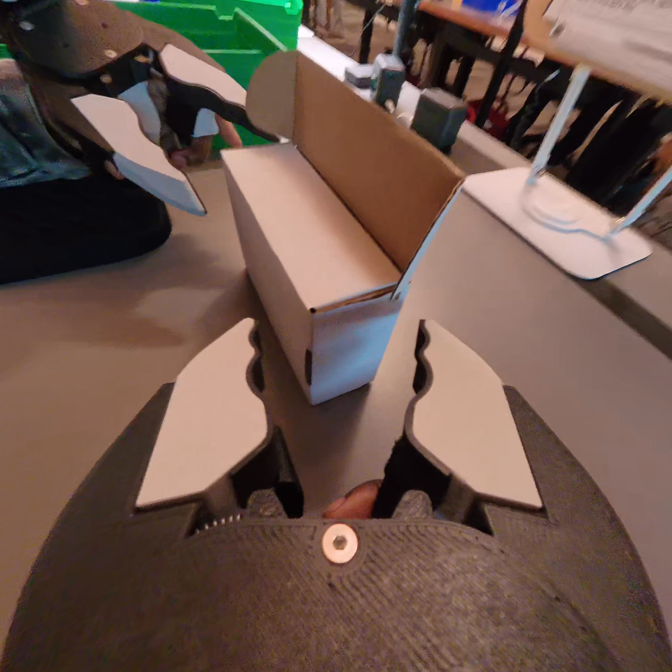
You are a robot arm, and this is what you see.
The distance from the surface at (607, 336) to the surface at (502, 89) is 3406 millimetres.
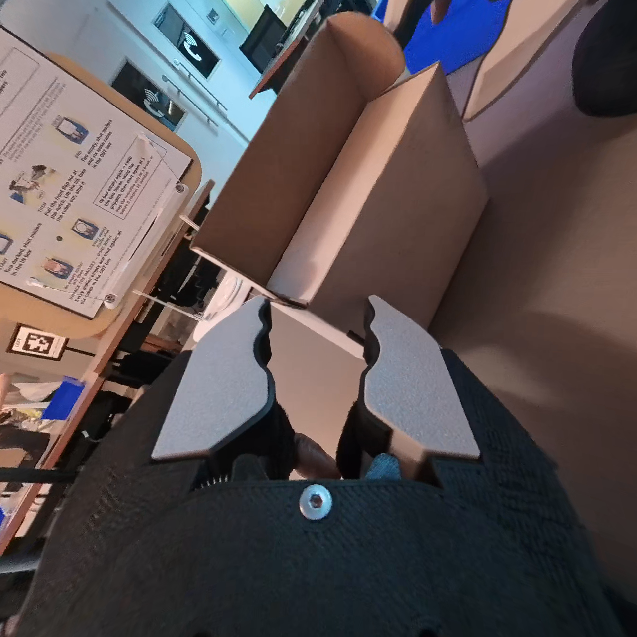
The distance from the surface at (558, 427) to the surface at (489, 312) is 72 millimetres.
